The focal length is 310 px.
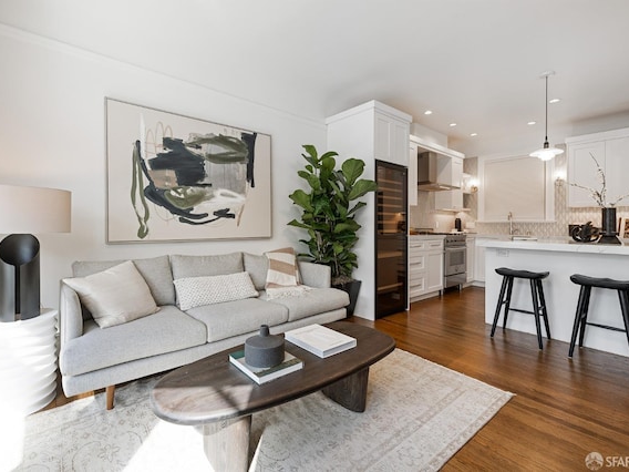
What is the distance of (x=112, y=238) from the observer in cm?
267

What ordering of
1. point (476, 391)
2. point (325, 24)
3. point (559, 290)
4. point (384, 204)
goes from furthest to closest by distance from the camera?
point (384, 204), point (559, 290), point (325, 24), point (476, 391)

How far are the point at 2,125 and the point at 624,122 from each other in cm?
751

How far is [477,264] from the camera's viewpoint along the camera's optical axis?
20.0ft

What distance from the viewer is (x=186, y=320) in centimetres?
224

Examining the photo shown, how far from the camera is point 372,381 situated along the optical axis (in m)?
2.29

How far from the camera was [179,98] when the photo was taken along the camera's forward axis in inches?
121

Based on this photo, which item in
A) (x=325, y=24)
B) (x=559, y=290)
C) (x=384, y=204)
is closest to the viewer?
(x=325, y=24)

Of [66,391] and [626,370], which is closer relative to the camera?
[66,391]

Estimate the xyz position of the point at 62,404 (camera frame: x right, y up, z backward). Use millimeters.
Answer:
(-1587, -1062, -1936)

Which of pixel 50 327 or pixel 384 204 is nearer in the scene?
pixel 50 327

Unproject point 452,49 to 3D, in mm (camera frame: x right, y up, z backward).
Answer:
(1305, 1772, -3027)

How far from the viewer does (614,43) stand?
9.87 ft

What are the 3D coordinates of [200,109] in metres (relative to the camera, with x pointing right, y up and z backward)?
(-1.17, 1.30, -3.20)

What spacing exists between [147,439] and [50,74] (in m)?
2.72

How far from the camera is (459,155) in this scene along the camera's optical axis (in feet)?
18.8

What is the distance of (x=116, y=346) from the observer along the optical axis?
1.87m

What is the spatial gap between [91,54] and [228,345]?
8.59ft

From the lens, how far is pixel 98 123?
261 centimetres

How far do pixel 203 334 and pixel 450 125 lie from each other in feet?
16.5

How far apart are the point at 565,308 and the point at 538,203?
331 cm

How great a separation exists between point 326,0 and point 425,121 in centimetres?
322
